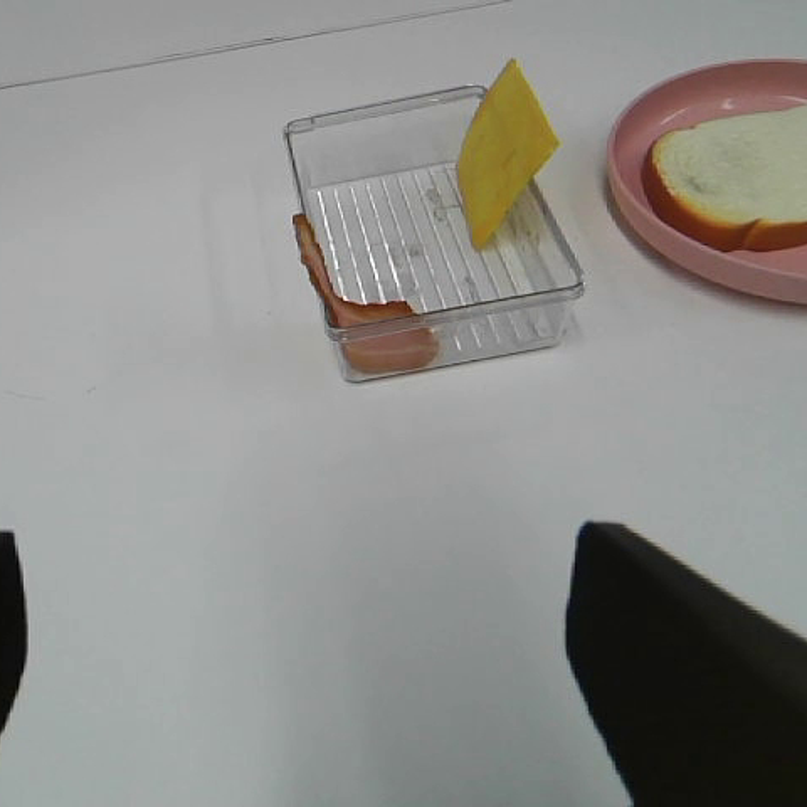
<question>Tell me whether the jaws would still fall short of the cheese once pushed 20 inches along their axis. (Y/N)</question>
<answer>N</answer>
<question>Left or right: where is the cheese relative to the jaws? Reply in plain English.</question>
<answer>Should be right.</answer>
